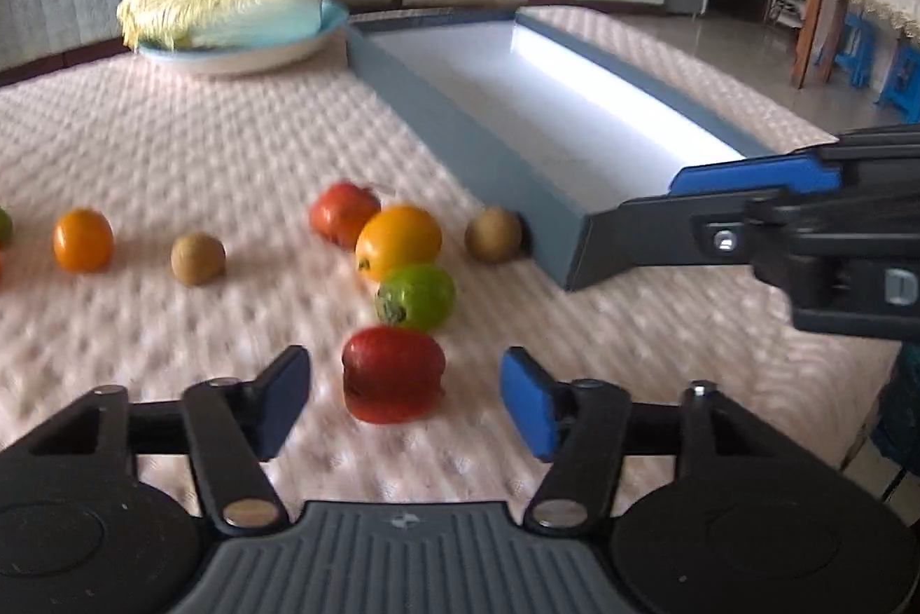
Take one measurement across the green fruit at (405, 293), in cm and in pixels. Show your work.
Actual span ≈ 2.9 cm
Opposite edges: (378, 287), (453, 304)
Apparent span = sqrt((453 - 378)^2 + (304 - 287)^2) = 77 px
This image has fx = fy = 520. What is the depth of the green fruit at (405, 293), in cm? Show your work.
Distance from the camera = focal length * actual span / apparent span = 520 * 2.9 / 77 = 19.6 cm
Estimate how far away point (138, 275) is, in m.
0.226
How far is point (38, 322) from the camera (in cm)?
19.6
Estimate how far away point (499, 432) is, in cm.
17.0
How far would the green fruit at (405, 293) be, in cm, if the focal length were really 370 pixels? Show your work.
Distance from the camera = focal length * actual span / apparent span = 370 * 2.9 / 77 = 13.9 cm
